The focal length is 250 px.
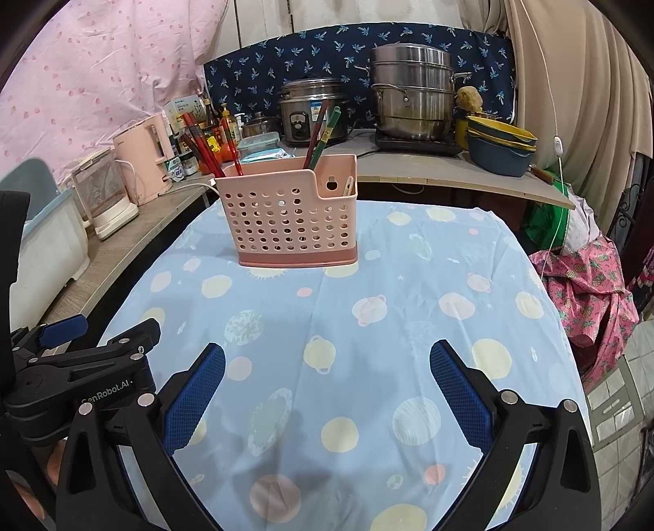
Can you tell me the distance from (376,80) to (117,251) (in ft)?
2.75

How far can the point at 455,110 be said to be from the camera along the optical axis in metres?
0.70

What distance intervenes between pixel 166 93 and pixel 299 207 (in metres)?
1.07

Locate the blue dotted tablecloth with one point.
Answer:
(368, 311)

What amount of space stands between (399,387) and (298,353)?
0.11 meters

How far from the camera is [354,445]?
0.18 m

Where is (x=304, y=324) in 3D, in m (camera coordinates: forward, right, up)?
(0.287, -0.028, -0.058)

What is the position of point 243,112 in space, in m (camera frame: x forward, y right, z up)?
(0.973, -0.404, 0.765)

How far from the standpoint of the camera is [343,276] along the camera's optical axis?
346 mm

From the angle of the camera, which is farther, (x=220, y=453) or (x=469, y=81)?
(x=469, y=81)

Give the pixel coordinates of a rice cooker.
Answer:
(313, 112)

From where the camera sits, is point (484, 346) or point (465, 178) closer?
point (484, 346)

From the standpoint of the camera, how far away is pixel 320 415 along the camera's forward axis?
8.21 inches

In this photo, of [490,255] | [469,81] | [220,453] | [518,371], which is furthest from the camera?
[469,81]

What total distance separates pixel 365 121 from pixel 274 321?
1.07 meters

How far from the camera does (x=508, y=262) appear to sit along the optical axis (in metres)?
0.34

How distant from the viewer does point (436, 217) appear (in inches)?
17.63

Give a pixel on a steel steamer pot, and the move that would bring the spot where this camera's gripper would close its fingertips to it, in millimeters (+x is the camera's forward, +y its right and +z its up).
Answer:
(413,92), offset (428, 241, 557)

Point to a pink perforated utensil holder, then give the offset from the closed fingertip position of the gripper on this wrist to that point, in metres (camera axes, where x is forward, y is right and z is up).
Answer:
(290, 213), offset (0.185, -0.049, 0.115)

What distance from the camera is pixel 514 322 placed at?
10.03 inches

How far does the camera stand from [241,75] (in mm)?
877
